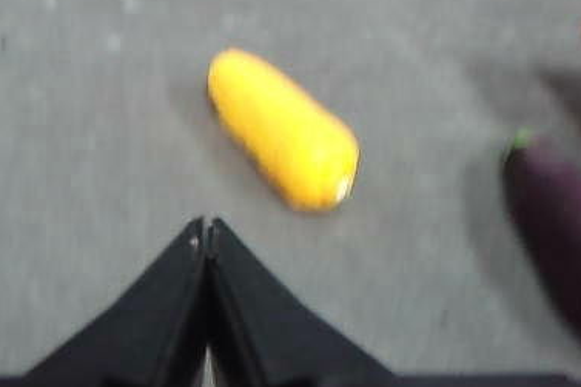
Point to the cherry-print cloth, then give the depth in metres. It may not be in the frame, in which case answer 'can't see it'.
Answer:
can't see it
